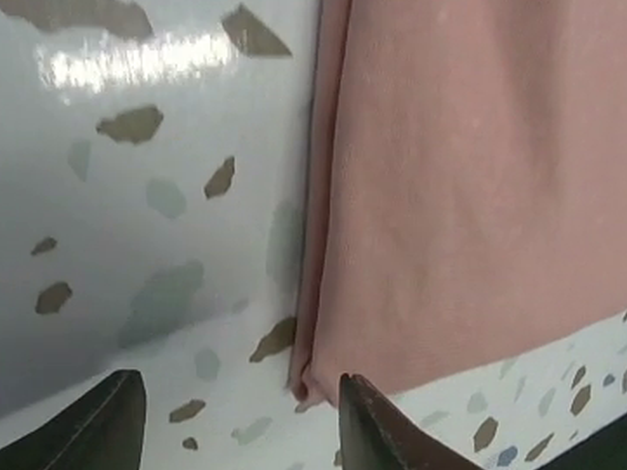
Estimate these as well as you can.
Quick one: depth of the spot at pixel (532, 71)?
0.168 m from the camera.

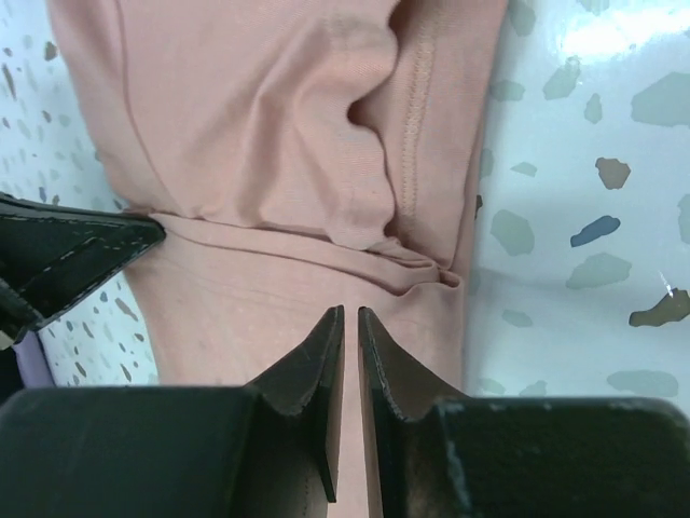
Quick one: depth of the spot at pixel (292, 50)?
0.157 m from the camera.

